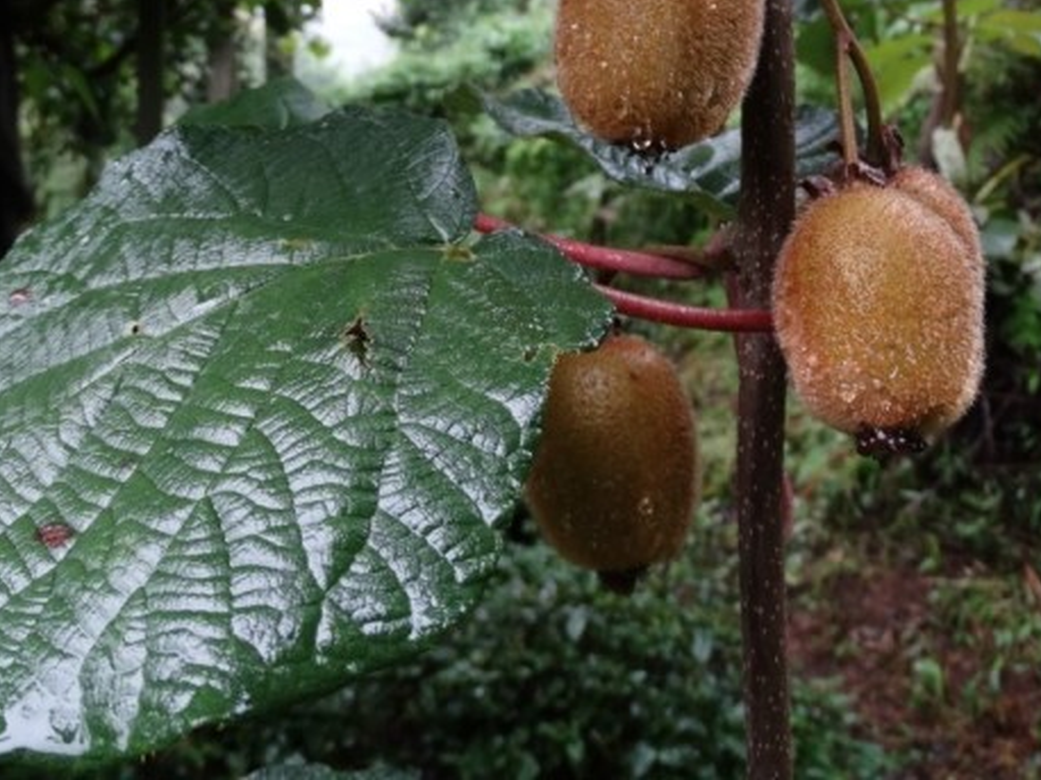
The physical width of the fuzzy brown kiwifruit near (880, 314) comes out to 4.9 centimeters.
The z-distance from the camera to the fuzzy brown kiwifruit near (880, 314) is 39.8 centimeters.
